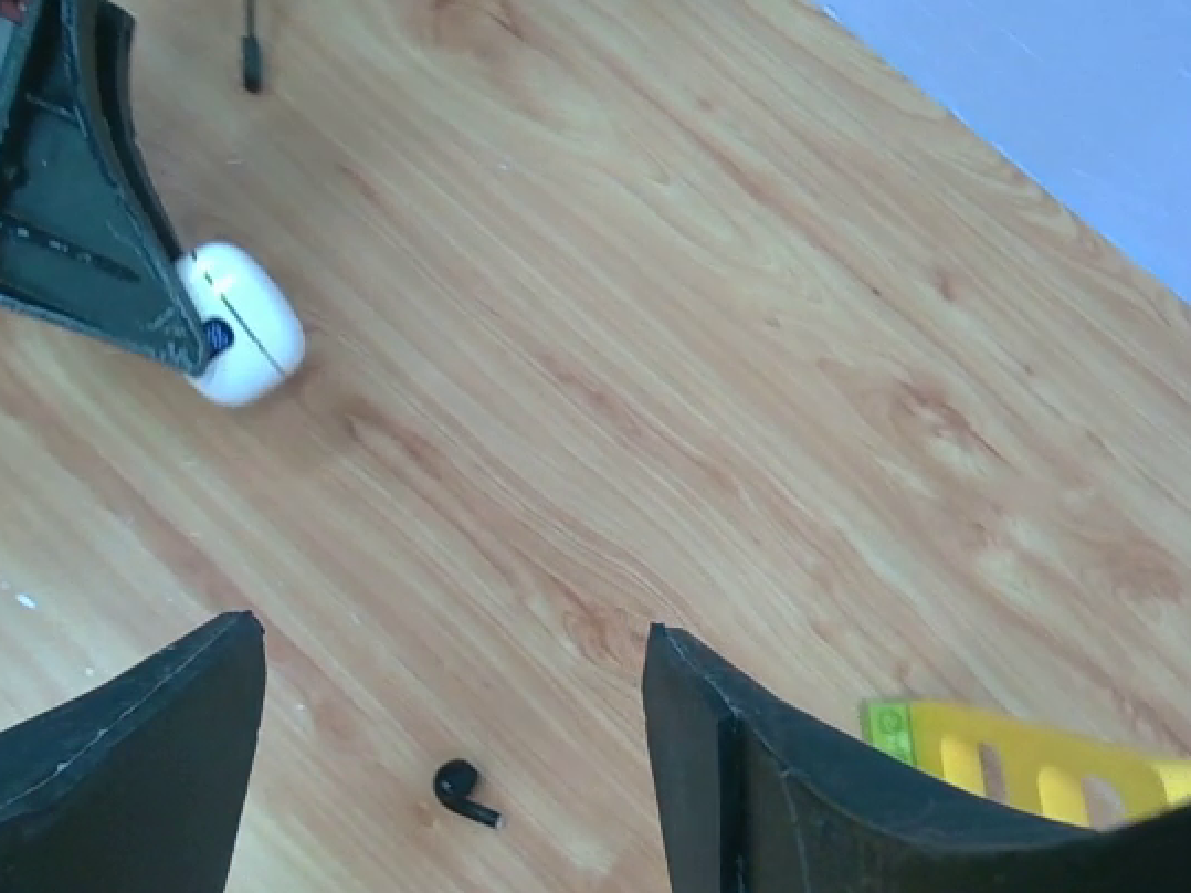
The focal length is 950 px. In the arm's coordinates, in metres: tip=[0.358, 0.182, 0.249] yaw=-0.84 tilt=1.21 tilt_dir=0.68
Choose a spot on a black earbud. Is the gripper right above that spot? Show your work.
Black earbud: pixel (454, 783)
Going straight down, the gripper lands at: (398, 763)
Error right in the picture: about 0.021 m
Error up in the picture: about -0.008 m
Picture right, in the arm's axes = (cos(yaw), sin(yaw)) = (cos(-0.84), sin(-0.84)) = (0.667, -0.745)
Picture up, in the arm's axes = (-sin(yaw), cos(yaw)) = (0.745, 0.667)
Move = error right * picture right + error up * picture up = 0.021 * (0.667, -0.745) + (-0.008) * (0.745, 0.667) = (0.008, -0.021) m
Target = tip + move = (0.358, 0.182) + (0.008, -0.021) = (0.366, 0.161) m
Distance to move = sqrt(0.008^2 + (-0.021)^2) = 0.022 m
Lined up (within 0.02 m)? 0.022 >= 0.02, so no
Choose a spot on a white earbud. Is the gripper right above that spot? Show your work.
White earbud: pixel (253, 330)
Going straight down, the gripper lands at: (398, 763)
Error right in the picture: about -0.056 m
Error up in the picture: about 0.139 m
Picture right, in the arm's axes = (cos(yaw), sin(yaw)) = (cos(-0.84), sin(-0.84)) = (0.667, -0.745)
Picture up, in the arm's axes = (-sin(yaw), cos(yaw)) = (0.745, 0.667)
Move = error right * picture right + error up * picture up = -0.056 * (0.667, -0.745) + 0.139 * (0.745, 0.667) = (0.066, 0.134) m
Target = tip + move = (0.358, 0.182) + (0.066, 0.134) = (0.424, 0.316) m
Distance to move = sqrt(0.066^2 + 0.134^2) = 0.149 m
Lined up (within 0.02 m)? 0.149 >= 0.02, so no
